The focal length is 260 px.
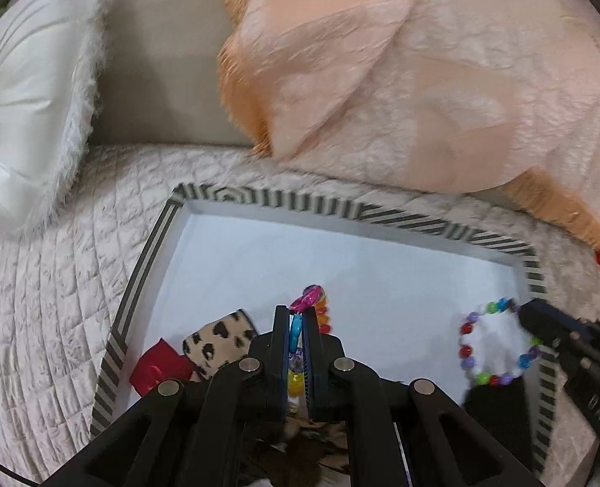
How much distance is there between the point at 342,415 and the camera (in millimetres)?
63

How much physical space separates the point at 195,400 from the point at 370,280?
15.2cm

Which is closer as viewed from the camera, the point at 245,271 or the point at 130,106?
the point at 245,271

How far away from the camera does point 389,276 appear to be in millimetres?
190

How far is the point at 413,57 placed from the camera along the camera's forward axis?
0.165m

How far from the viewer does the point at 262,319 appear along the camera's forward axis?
17.0 centimetres

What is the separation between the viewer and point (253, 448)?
0.090 m

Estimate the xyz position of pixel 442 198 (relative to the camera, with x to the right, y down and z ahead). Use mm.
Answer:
(153, -49, 247)

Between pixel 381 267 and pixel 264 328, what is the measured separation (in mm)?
99

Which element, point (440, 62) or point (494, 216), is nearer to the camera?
point (440, 62)

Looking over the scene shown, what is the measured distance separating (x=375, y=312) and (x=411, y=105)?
18.0 cm

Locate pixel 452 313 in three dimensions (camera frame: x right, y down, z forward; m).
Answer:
(0.121, 0.054, 0.175)

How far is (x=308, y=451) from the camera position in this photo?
0.104m

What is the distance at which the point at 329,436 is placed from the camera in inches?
4.55

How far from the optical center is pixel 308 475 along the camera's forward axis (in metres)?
0.093

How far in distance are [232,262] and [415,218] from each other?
143mm

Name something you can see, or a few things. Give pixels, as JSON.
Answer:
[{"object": "striped tray", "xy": [532, 269]}, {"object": "beaded bracelet", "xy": [494, 343]}]

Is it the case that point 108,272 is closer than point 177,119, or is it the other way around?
point 108,272
